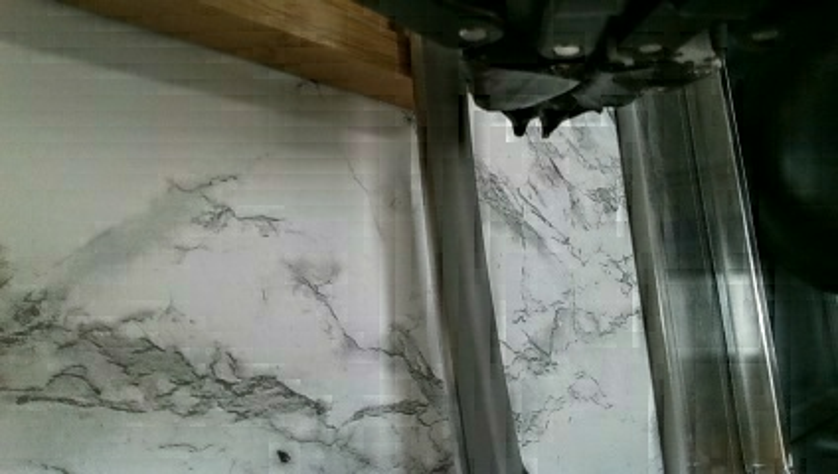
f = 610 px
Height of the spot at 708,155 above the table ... 4 cm
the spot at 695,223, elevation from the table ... 3 cm
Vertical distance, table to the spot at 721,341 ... 3 cm
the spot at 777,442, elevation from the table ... 5 cm
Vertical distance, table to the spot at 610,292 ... 0 cm
